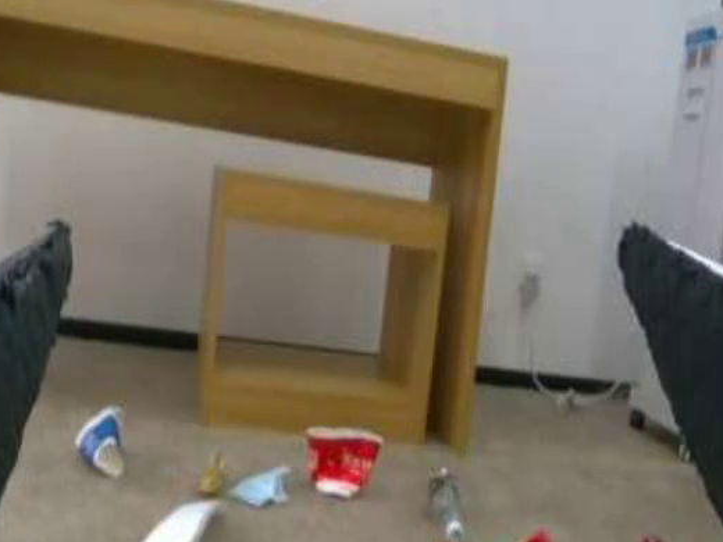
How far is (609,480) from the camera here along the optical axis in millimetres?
1756

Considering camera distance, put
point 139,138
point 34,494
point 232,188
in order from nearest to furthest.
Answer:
point 34,494, point 232,188, point 139,138

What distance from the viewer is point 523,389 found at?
2.448m

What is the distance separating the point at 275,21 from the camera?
1.525 metres

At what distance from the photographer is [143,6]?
1.439 metres

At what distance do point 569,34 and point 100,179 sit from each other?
1.625 m

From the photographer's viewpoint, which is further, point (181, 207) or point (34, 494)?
point (181, 207)

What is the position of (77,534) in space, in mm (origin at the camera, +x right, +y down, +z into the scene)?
(-466, 323, 1053)

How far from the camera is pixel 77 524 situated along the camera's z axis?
3.539 ft

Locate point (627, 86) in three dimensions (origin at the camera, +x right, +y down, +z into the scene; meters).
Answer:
(0.935, -0.493, 2.465)

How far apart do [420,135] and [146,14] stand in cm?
85.5

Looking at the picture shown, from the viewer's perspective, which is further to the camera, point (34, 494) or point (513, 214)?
point (513, 214)

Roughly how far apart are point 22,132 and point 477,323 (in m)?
1.412

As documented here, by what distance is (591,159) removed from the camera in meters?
2.451

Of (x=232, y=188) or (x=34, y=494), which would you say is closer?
(x=34, y=494)

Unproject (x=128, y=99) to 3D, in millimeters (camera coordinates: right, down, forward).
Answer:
(-632, -348, 1746)

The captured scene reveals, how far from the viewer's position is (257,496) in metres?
1.267

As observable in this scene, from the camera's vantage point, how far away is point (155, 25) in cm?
145.1

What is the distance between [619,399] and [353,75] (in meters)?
1.528

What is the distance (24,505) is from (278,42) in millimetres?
910

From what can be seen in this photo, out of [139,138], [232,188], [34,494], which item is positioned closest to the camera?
[34,494]

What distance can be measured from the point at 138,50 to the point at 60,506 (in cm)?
90.6

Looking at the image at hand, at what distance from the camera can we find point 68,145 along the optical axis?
6.547 feet
